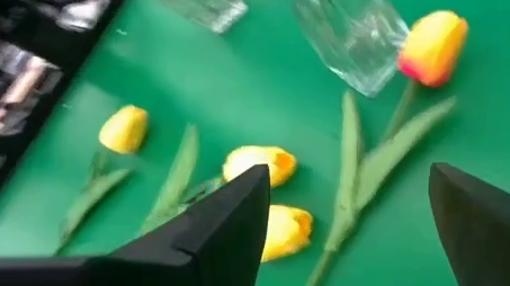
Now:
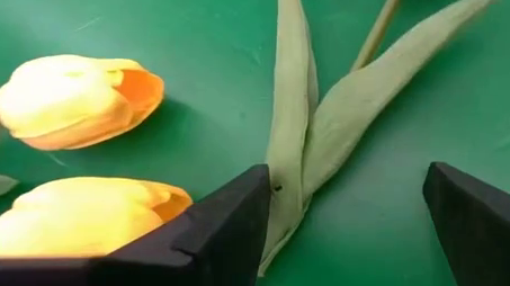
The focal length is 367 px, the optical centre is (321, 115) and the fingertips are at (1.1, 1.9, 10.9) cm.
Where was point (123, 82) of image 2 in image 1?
[276, 160]
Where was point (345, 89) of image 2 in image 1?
[374, 155]
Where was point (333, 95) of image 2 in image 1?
[368, 158]
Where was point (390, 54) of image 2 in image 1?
[397, 137]
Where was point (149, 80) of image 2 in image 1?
[288, 158]
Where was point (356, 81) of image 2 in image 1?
[380, 151]
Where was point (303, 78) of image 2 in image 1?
[354, 150]
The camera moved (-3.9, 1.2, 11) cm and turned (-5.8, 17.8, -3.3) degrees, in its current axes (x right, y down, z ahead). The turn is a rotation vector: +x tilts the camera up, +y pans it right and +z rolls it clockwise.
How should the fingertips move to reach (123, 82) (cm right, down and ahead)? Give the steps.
Match in image 1: (276, 160)
Lens distortion: small
Without the rotation = (276, 160) rotated by (5.8, -17.8, 3.3) degrees = (151, 118)
Disparity in y = 118 − 82 = 36 px
Pixels from centre = 118 − 115 = 3 px
Depth = (focal length × move down − pixels from centre × move ahead) ÷ disparity = (367 × 1.2 − 3 × 11) ÷ 36 = (440.4 − 33) ÷ 36 = 407.4 ÷ 36 = 11.3 cm
Right of the camera = (x − centre x) × depth ÷ focal length = (123 − 321) × 11.3 ÷ 367 = -6.1 cm
Down from the camera = (y − centre y) × depth ÷ focal length = (82 − 115) × 11.3 ÷ 367 = -1.0 cm
From the fingertips = (right, down, depth) − fingertips = (-6.1, -1.0, 11.3) − (1.1, 1.9, 10.9) = (-7.2, -2.9, 0.4) cm
Is that point where the fingertips would close? no
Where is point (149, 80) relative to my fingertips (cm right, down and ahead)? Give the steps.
Match in image 1: (288, 158)
Lens distortion: small
Without the rotation = (288, 158) rotated by (5.8, -17.8, 3.3) degrees = (165, 117)
Disparity in y = 117 − 80 = 37 px
Pixels from centre = 117 − 115 = 2 px
Depth = (focal length × move down − pixels from centre × move ahead) ÷ disparity = (367 × 1.2 − 2 × 11) ÷ 37 = (440.4 − 22) ÷ 37 = 418.4 ÷ 37 = 11.3 cm
Right of the camera = (x − centre x) × depth ÷ focal length = (149 − 321) × 11.3 ÷ 367 = -5.3 cm
Down from the camera = (y − centre y) × depth ÷ focal length = (80 − 115) × 11.3 ÷ 367 = -1.1 cm
From the fingertips = (right, down, depth) − fingertips = (-5.3, -1.1, 11.3) − (1.1, 1.9, 10.9) = (-6.4, -3.0, 0.4) cm
Is that point where the fingertips would close? no
